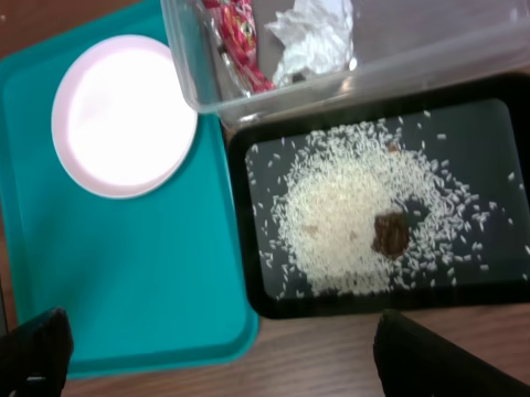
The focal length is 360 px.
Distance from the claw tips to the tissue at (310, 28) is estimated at 30.6 cm.
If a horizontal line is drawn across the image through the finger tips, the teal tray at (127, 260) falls above it.
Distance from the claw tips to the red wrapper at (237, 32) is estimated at 34.8 cm.
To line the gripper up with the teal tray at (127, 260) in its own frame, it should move 11.2 cm left and 17.3 cm down.
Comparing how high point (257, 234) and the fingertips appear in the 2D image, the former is higher.
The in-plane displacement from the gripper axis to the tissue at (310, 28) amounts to 7.9 cm right and 7.6 cm up.
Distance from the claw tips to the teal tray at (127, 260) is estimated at 34.8 cm.
